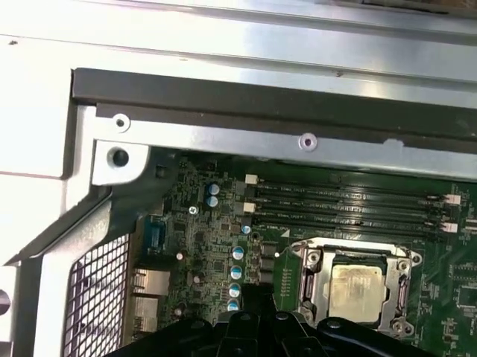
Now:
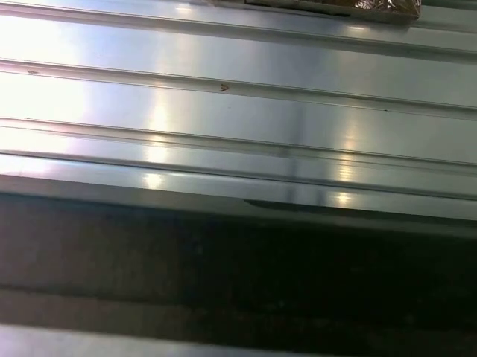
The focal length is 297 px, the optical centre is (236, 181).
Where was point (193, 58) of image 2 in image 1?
[315, 48]
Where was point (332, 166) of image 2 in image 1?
hidden
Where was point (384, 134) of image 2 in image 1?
hidden
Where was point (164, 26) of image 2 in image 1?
[292, 20]
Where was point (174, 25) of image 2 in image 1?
[301, 20]
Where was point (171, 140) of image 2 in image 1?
hidden
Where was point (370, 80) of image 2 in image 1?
[459, 68]
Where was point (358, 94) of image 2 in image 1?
[449, 80]
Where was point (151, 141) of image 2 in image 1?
hidden
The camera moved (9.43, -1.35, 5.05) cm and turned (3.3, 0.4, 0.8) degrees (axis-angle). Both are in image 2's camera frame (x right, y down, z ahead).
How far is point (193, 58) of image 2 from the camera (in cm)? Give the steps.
Match in image 1: (315, 48)
Lens distortion: small
Corrected for the turn = (315, 48) rotated by (-3.3, -0.4, -0.8) degrees = (309, 67)
Parallax in x = 309 - 193 = 116 px
Pixels from centre = 309 - 236 = 73 px
Depth = (focal length · move right - pixels from centre · move ahead) / parallax = (297 · 9.43 - 73 · 5.05) / 116 = (2800.71 - 368.65) / 116 = 2432.06 / 116 = 21.0 cm
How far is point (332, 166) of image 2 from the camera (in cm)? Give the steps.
Match in image 1: hidden, so can't triangulate
Depth ≈ 20.9 cm
